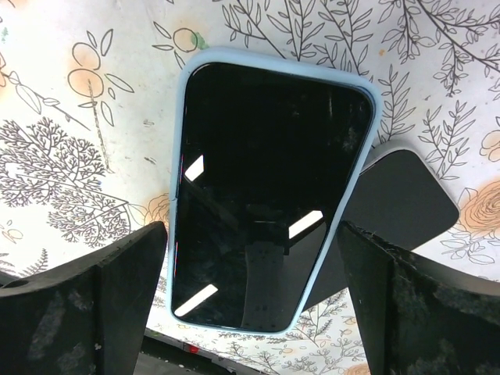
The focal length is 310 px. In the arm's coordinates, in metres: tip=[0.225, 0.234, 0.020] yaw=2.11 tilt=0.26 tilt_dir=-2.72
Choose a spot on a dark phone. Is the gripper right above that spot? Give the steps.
Dark phone: at (271, 142)
Going straight down, the gripper lands at: (249, 230)
Gap right in the image ≈ 0.009 m
Gap up in the image ≈ 0.047 m
Image right, in the arm's axes = (cos(yaw), sin(yaw)) = (cos(2.11), sin(2.11)) = (-0.513, 0.858)
Image up, in the arm's axes = (-sin(yaw), cos(yaw)) = (-0.858, -0.513)
Move = gap right × image right + gap up × image up = 0.009 × (-0.513, 0.858) + 0.047 × (-0.858, -0.513) = (-0.045, -0.016) m
Target = tip + move = (0.225, 0.234) + (-0.045, -0.016) = (0.180, 0.218) m
Length of the move = √((-0.045)² + (-0.016)²) = 0.048 m
Lined up (within 0.02 m)? 0.048 ≥ 0.02, so no
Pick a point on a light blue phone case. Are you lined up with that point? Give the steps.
Light blue phone case: at (212, 55)
Going straight down, the gripper lands at: (249, 230)
Gap right in the image ≈ -0.012 m
Gap up in the image ≈ 0.079 m
Image right, in the arm's axes = (cos(yaw), sin(yaw)) = (cos(2.11), sin(2.11)) = (-0.513, 0.858)
Image up, in the arm's axes = (-sin(yaw), cos(yaw)) = (-0.858, -0.513)
Move = gap right × image right + gap up × image up = -0.012 × (-0.513, 0.858) + 0.079 × (-0.858, -0.513) = (-0.062, -0.051) m
Target = tip + move = (0.225, 0.234) + (-0.062, -0.051) = (0.163, 0.183) m
Length of the move = √((-0.062)² + (-0.051)²) = 0.080 m
Lined up (within 0.02 m)? 0.080 ≥ 0.02, so no
